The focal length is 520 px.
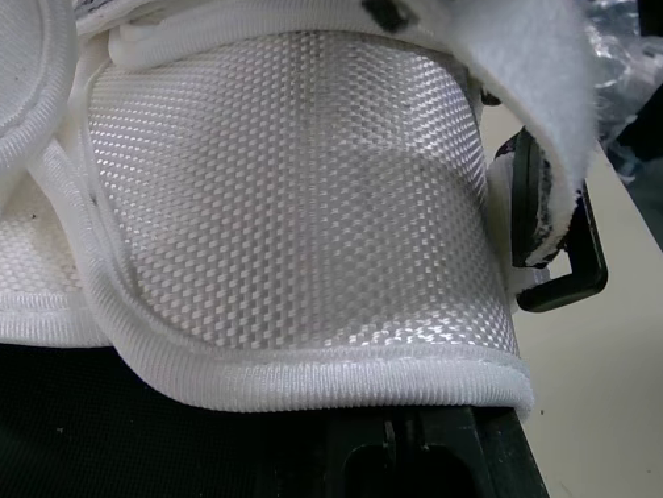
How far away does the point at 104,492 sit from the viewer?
0.268ft

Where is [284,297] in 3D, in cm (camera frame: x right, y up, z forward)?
(-0.6, -0.6, 6.3)

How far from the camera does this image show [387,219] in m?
0.067

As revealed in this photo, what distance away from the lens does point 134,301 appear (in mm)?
68

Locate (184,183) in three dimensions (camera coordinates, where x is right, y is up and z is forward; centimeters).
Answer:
(-2.1, 0.9, 7.3)

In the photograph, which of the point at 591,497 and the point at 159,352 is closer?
the point at 159,352

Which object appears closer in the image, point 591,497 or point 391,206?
point 391,206

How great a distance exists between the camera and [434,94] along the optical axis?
0.254 ft

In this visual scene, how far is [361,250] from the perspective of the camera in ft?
0.213

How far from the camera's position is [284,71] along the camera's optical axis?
7.5cm

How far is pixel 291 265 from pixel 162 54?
4.6 cm

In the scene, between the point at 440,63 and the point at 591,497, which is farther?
the point at 591,497

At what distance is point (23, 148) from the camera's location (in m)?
0.073

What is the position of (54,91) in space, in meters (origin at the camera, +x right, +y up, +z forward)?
(-0.041, 0.023, 0.075)

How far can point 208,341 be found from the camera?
62 millimetres

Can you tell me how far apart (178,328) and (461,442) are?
0.118 ft

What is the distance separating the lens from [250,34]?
0.260 feet

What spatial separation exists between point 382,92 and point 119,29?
1.85 inches

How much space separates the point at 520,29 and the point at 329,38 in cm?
2.8

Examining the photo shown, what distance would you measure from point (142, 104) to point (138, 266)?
2.9 cm

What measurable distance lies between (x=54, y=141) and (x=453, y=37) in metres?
0.065
